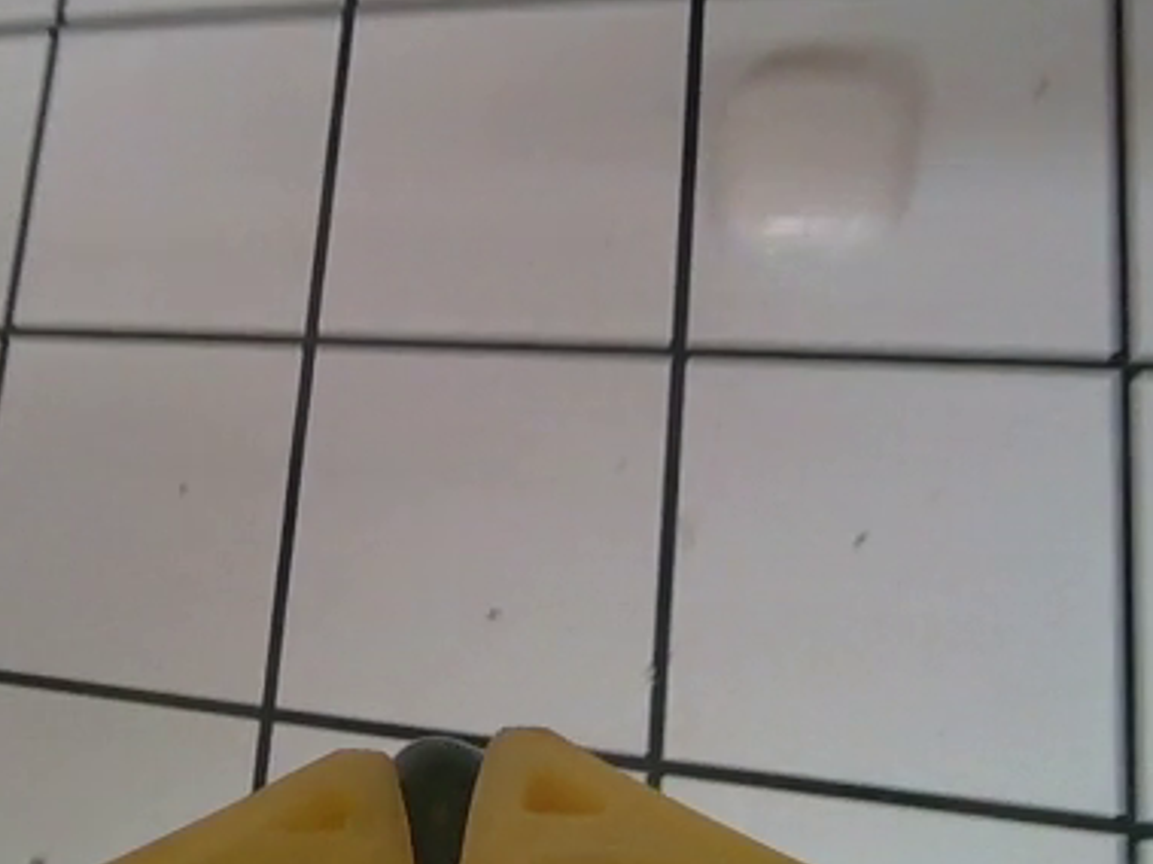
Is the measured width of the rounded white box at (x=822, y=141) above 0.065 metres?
no
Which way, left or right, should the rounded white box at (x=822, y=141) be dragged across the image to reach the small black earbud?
left
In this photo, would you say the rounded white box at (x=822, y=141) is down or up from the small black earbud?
up
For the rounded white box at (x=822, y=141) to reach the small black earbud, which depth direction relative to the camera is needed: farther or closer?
closer
